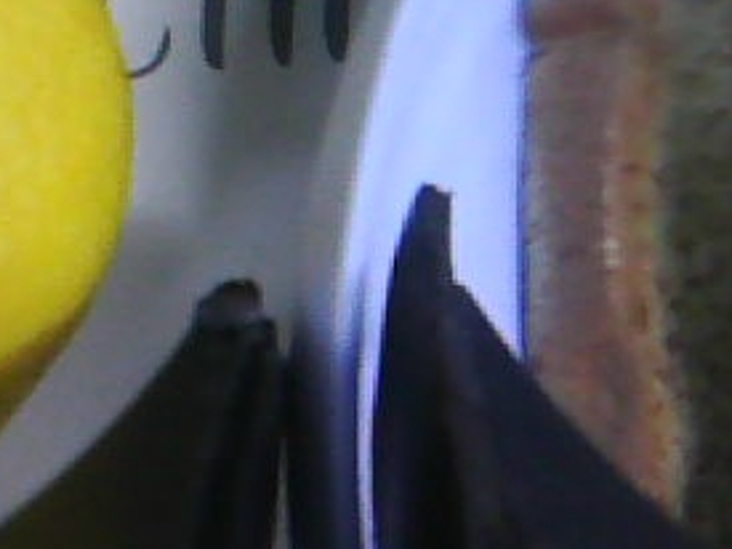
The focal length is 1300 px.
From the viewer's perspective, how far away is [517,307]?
0.171m

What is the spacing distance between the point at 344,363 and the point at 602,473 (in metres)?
0.032

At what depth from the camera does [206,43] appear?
0.188 meters

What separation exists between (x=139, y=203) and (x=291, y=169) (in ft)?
0.083

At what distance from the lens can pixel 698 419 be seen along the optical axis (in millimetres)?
153

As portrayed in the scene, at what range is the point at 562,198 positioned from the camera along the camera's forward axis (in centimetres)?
16.7

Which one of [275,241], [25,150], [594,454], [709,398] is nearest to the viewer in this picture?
[594,454]

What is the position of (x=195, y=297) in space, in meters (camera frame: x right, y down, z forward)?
(-0.023, 0.003, 0.180)

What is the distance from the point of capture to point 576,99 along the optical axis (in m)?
0.168

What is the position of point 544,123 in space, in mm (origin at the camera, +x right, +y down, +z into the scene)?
(24, -20, 172)

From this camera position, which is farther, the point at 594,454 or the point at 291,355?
the point at 291,355

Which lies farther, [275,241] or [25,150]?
[275,241]

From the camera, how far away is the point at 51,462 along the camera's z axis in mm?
164

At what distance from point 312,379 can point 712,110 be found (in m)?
0.065

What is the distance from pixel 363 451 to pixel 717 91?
6.8 centimetres

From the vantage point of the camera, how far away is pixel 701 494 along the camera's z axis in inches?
6.01

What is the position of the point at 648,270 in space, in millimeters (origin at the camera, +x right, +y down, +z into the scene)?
(33, -1, 156)

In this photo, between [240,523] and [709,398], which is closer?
[240,523]

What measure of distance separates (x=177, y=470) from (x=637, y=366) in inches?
3.19

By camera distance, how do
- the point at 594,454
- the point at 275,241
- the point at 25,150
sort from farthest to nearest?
the point at 275,241 → the point at 25,150 → the point at 594,454

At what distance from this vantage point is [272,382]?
0.112m

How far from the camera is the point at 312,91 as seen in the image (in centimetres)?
19.7

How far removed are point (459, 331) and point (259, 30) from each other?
9.8 centimetres
